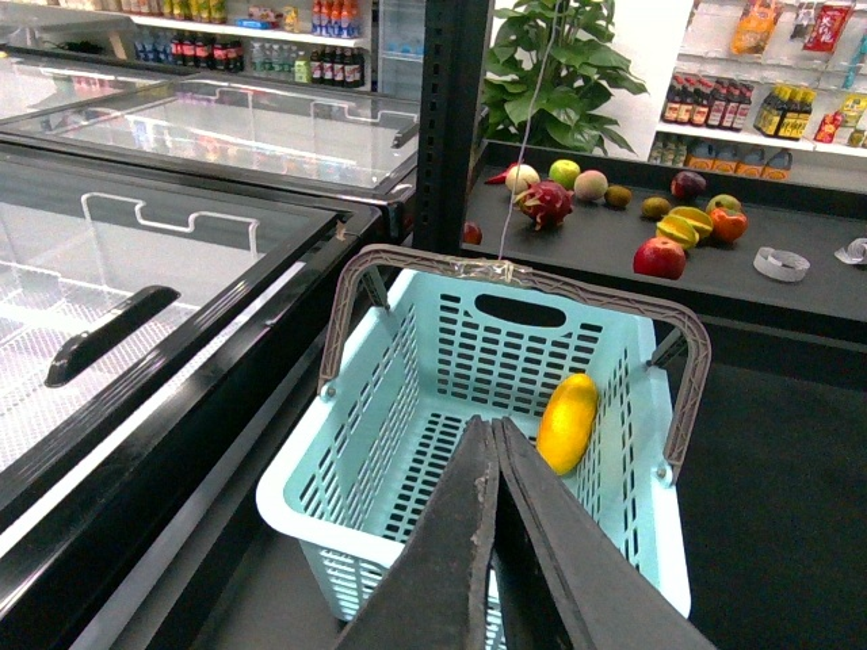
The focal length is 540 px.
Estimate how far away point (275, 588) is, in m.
0.498
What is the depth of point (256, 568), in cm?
51.2
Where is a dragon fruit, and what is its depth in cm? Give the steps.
Location: (546, 202)
Edges: (532, 185), (563, 221)
Size in pixels = sqrt((563 - 532)^2 + (221 - 185)^2) = 48 px
Actual size: about 10.8 cm
Depth = focal length * actual size / size in pixels = 540 * 10.8 / 48 = 121.5 cm
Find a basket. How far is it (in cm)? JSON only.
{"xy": [435, 359], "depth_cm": 71.0}
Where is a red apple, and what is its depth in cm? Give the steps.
Location: (660, 257)
Edges: (637, 253), (685, 261)
Size in pixels = sqrt((685 - 637)^2 + (261 - 253)^2) = 49 px
Actual size: about 9.1 cm
Depth = focal length * actual size / size in pixels = 540 * 9.1 / 49 = 100.3 cm
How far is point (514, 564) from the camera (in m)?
0.076
